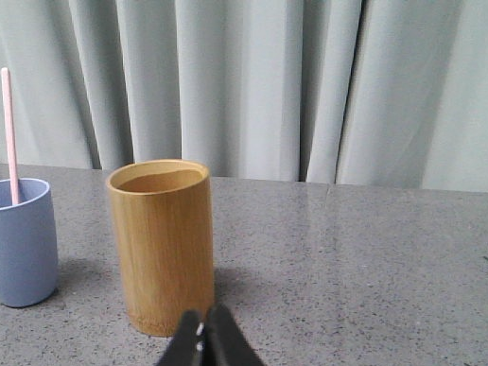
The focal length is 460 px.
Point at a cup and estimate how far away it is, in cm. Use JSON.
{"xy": [8, 243], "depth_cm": 39.2}
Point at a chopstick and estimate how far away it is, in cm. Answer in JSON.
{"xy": [8, 132], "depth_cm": 44.1}
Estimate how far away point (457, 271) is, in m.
0.453
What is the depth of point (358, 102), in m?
0.627
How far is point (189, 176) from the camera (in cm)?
39.4
